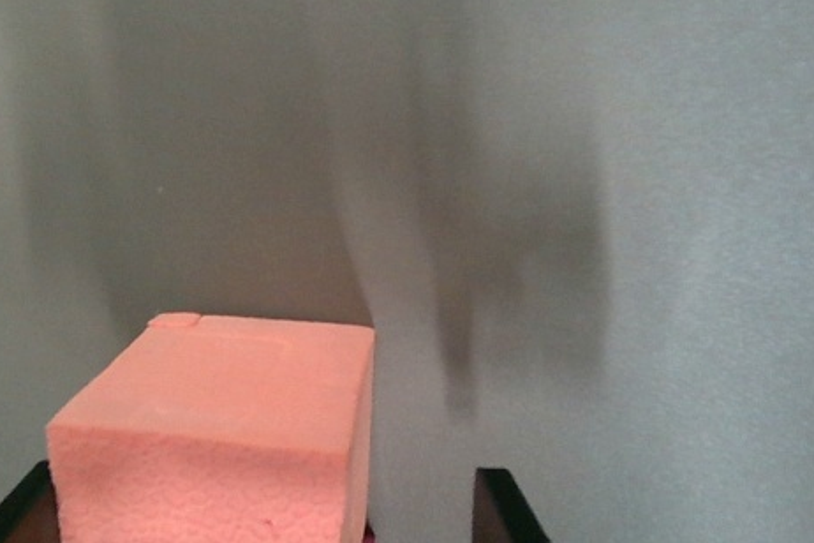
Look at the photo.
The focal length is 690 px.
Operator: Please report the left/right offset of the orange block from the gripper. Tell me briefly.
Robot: 1.0 cm left or so.
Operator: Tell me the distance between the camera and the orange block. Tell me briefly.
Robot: Roughly 12.8 cm.
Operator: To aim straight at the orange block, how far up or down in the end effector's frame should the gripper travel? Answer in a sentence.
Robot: You need 2.5 cm up.
